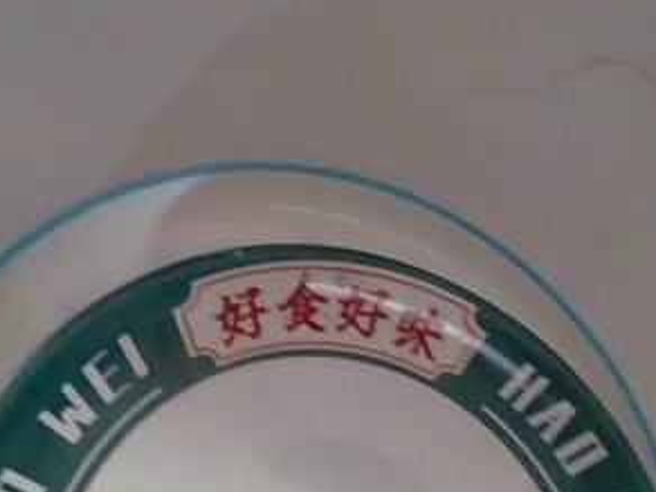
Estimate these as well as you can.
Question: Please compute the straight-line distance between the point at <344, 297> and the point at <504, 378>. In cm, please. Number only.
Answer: 4.6

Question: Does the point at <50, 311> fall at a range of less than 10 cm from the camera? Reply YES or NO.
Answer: NO

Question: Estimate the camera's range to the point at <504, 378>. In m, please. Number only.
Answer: 0.232

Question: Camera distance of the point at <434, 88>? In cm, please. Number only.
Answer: 28.8

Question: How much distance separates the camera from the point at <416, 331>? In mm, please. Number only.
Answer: 231

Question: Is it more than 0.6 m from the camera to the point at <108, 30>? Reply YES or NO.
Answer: NO

